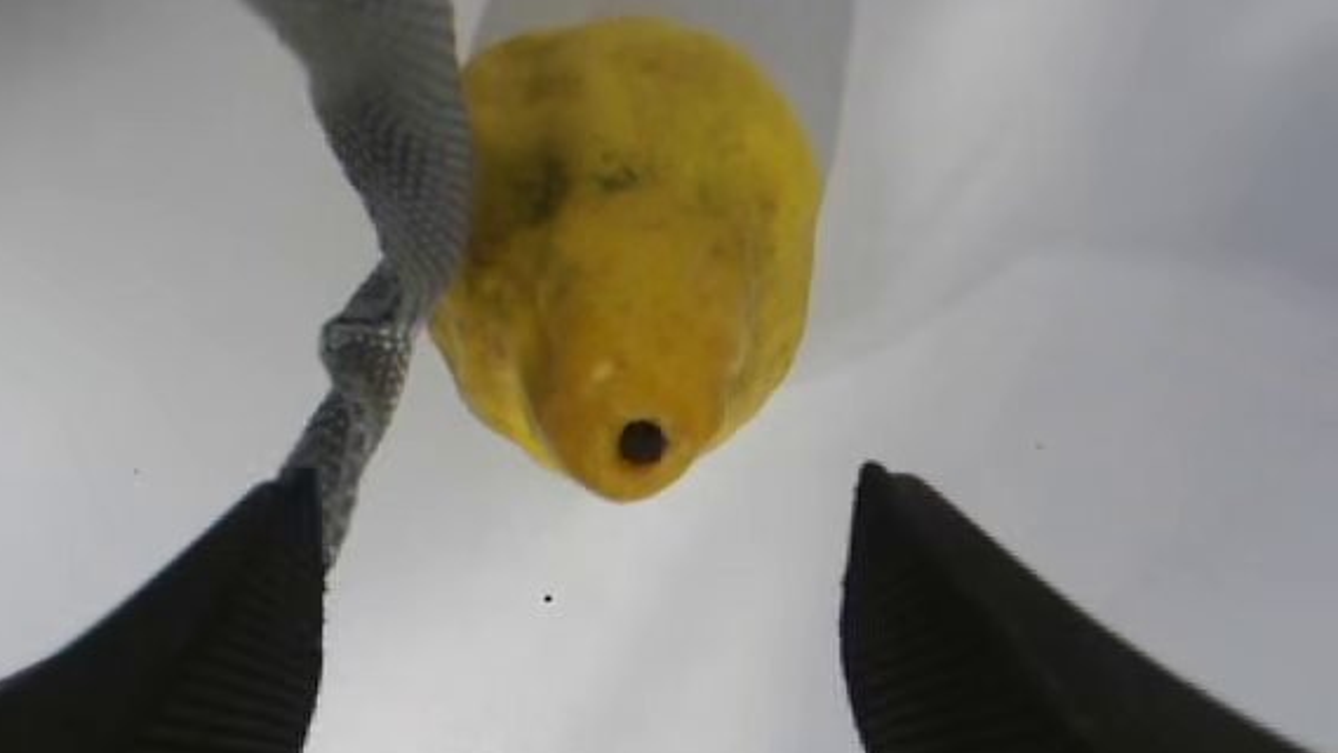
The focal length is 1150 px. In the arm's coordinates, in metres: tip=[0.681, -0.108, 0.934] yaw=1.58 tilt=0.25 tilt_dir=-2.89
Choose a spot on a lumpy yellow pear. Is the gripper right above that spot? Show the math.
Lumpy yellow pear: at (619, 321)
Spot straight below the gripper: (586, 489)
Gap right in the image ≈ 0.004 m
Gap up in the image ≈ 0.020 m
Image right, in the arm's axes = (cos(yaw), sin(yaw)) = (cos(1.58), sin(1.58)) = (-0.009, 1.000)
Image up, in the arm's axes = (-sin(yaw), cos(yaw)) = (-1.000, -0.009)
Move = gap right × image right + gap up × image up = 0.004 × (-0.009, 1.000) + 0.020 × (-1.000, -0.009) = (-0.020, 0.004) m
Goal = tip + move = (0.681, -0.108) + (-0.020, 0.004) = (0.661, -0.104) m
Distance to move = √((-0.020)² + 0.004²) = 0.02040 m
Lined up (within 0.02 m)? 0.02040 ≥ 0.02, so no
